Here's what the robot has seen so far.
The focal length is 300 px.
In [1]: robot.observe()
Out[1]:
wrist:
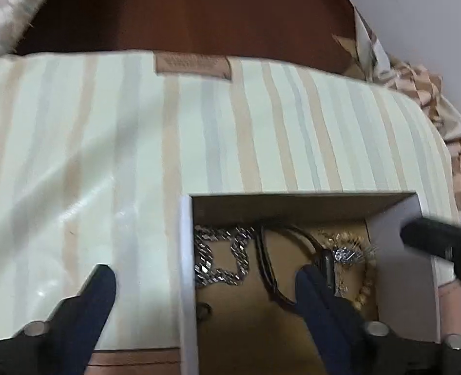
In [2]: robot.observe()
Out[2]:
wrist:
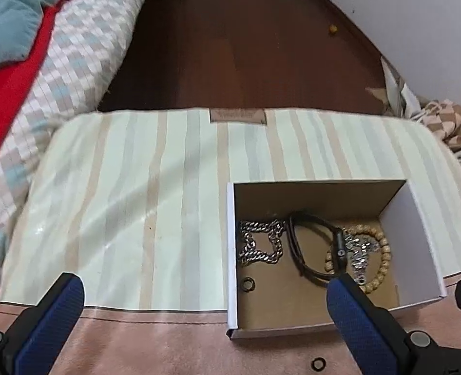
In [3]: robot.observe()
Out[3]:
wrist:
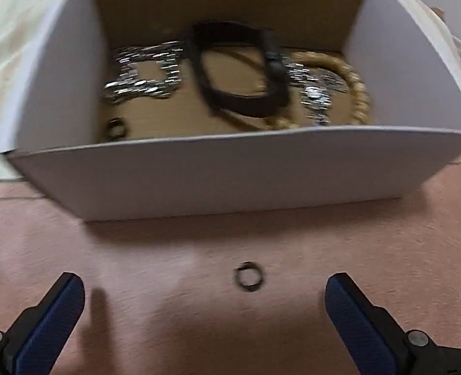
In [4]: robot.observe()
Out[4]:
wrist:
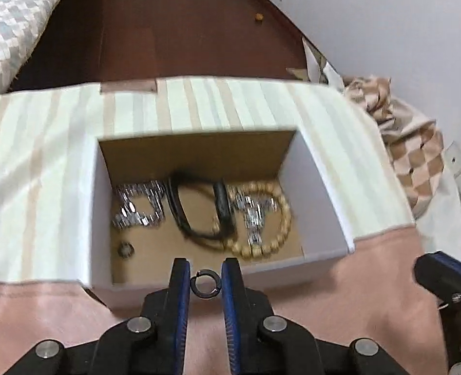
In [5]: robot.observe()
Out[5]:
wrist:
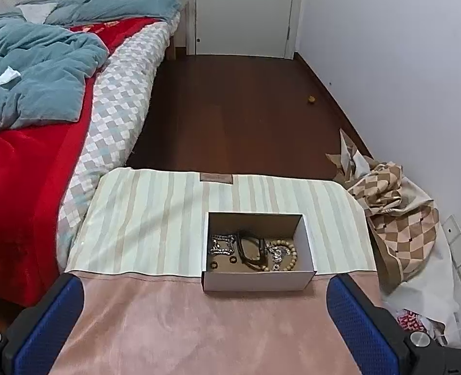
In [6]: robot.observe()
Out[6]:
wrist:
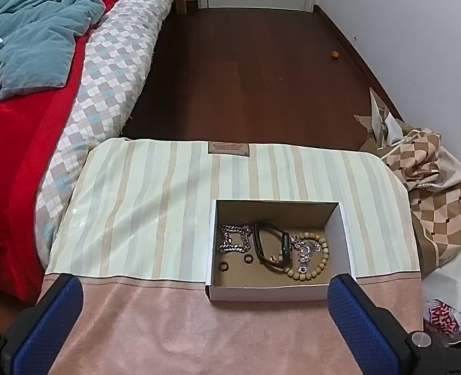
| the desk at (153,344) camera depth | 34.0 cm |
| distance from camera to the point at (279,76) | 149.7 cm |
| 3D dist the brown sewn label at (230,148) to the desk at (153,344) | 35.4 cm |
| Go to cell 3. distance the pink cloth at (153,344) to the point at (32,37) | 23.4 cm |
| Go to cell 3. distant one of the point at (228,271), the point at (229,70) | the point at (229,70) |
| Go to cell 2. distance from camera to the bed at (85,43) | 50.9 cm |
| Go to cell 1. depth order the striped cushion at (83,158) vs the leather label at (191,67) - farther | the leather label |
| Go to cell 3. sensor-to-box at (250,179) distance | 10.6 cm |
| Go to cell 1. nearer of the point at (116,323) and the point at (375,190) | the point at (116,323) |
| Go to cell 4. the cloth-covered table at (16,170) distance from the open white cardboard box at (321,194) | 30.0 cm |
